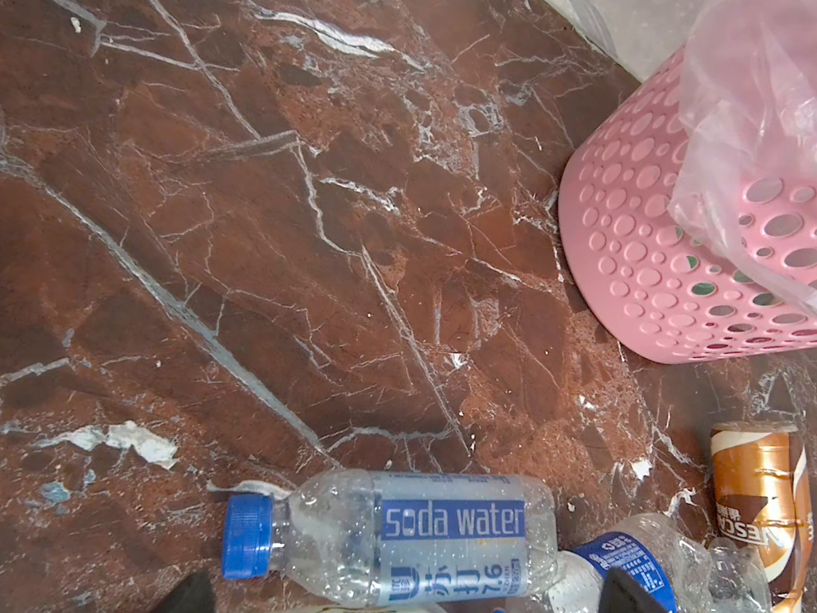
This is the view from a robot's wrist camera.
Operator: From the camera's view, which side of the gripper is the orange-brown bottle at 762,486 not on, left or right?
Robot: left
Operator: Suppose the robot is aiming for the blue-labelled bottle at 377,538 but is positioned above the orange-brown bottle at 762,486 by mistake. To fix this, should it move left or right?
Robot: left
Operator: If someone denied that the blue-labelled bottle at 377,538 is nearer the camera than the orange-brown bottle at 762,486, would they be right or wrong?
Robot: wrong
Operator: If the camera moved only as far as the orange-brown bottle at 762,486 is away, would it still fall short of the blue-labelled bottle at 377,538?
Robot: no
